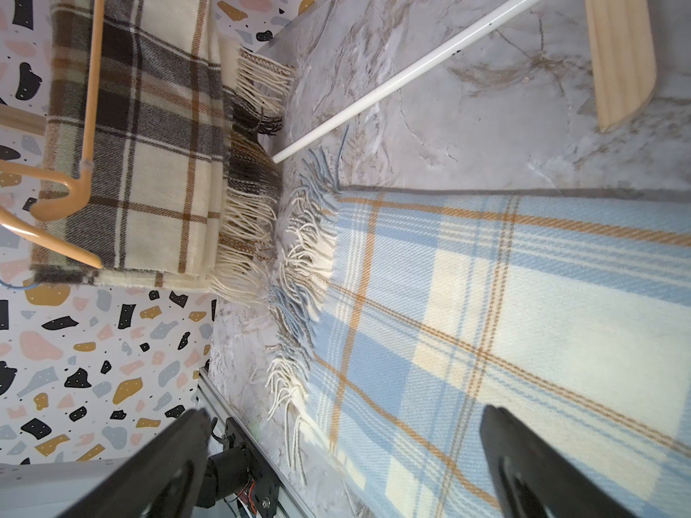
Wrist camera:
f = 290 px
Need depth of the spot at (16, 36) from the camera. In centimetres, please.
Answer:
50.1
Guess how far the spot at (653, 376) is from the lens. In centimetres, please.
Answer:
16.4
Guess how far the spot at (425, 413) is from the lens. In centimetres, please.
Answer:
26.8
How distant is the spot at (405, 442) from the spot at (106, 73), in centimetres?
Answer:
50.1
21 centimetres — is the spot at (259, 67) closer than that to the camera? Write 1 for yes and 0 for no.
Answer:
0
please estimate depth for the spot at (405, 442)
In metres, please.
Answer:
0.282
